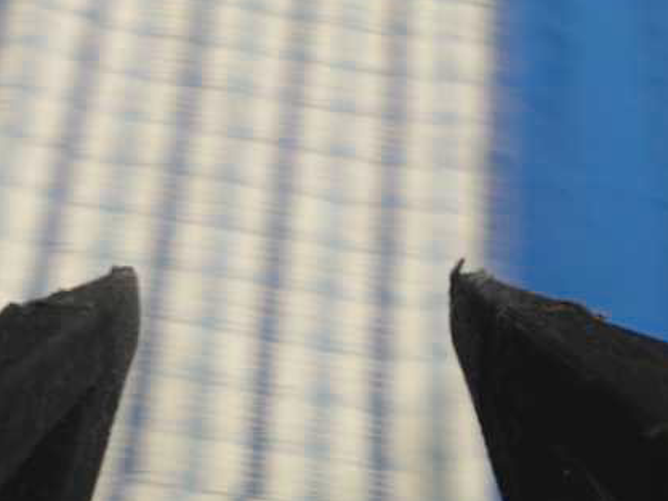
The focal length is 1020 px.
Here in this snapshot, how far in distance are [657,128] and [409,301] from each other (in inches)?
3.49

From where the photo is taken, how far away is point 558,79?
0.941ft

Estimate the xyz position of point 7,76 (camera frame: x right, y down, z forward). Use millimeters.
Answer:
(-85, -46, 261)

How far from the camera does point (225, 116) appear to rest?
26.7 cm

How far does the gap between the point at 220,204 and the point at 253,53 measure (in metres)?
0.046

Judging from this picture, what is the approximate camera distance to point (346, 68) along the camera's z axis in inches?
10.96

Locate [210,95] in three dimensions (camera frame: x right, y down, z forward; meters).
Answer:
(-0.033, -0.041, 0.269)

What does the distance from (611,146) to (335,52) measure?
0.079 meters

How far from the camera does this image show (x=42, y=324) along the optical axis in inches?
4.54

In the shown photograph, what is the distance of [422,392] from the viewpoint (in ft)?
0.807

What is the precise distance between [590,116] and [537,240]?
4.2 cm

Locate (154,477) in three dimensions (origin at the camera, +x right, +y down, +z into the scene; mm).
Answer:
(-41, 52, 228)

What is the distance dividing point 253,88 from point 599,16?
0.338ft

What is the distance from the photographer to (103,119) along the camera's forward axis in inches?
10.28

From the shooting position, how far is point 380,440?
0.240m

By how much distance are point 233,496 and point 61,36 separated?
5.12 inches

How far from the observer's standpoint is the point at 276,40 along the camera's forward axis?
27.8cm

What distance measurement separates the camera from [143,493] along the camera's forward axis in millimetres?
227
